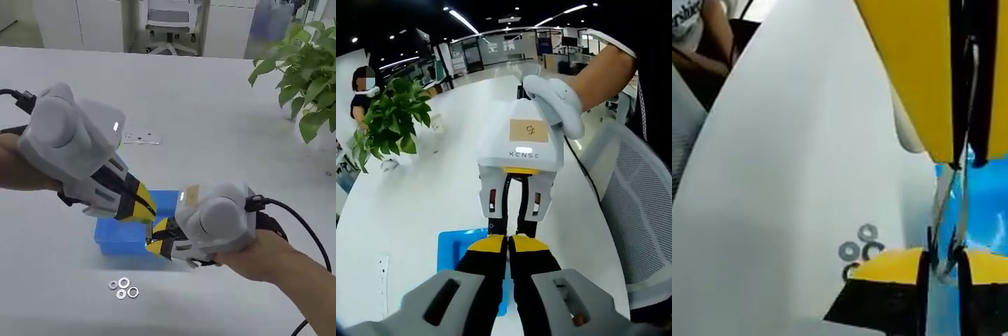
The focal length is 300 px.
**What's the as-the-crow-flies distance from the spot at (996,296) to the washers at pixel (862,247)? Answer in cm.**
16.2 cm

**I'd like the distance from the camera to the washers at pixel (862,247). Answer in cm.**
22.9 cm

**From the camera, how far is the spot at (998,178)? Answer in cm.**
22.7 cm

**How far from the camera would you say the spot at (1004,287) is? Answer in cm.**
7.3 cm

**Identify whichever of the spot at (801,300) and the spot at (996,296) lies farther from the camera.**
The spot at (801,300)

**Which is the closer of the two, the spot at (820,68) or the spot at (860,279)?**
The spot at (860,279)

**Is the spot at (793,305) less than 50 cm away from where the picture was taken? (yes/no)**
Yes

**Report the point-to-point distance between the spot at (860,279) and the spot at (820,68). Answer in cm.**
32.1 cm

